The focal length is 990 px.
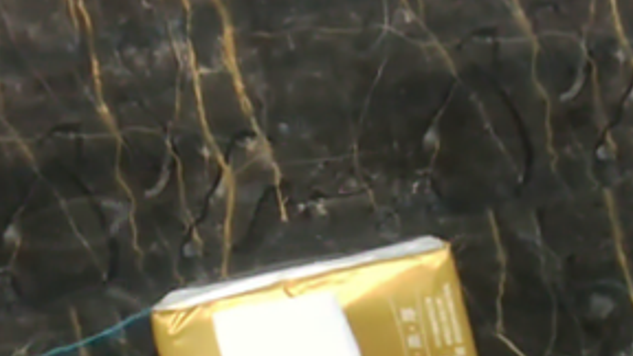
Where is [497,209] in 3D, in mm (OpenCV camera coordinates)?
(63, 11, 344)

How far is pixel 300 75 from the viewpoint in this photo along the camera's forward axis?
1.130ft

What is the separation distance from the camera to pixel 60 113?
341 mm

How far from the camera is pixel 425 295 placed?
0.286m

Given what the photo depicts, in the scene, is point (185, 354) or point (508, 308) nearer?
point (185, 354)

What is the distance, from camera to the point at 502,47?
347mm

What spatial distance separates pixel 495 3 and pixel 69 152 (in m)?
0.156

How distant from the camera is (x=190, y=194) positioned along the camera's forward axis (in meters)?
0.341

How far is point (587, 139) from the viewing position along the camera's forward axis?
346 mm

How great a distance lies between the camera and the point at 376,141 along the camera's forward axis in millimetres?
344

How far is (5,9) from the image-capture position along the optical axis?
1.126ft

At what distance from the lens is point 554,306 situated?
34.2 cm

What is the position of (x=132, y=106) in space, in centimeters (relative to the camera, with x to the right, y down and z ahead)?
(-6.3, -2.4, 34.2)

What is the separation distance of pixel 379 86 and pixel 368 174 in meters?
0.031

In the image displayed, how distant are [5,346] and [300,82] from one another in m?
0.135

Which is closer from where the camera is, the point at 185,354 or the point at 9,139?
the point at 185,354

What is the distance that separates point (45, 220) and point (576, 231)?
0.601 feet

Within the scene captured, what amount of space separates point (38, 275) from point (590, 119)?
198 millimetres

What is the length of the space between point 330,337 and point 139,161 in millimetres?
117

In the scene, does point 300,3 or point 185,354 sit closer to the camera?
point 185,354

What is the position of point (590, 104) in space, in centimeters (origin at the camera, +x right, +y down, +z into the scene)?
(9.5, -2.5, 34.7)
